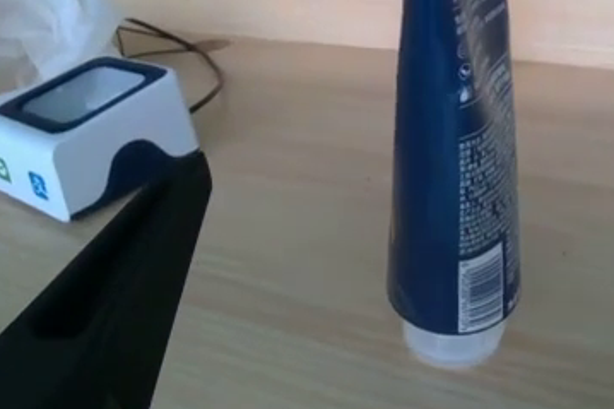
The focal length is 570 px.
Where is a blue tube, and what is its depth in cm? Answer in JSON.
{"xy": [455, 124], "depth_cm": 18.3}
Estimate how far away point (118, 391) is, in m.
0.081
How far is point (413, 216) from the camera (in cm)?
20.9
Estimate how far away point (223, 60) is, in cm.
63.6
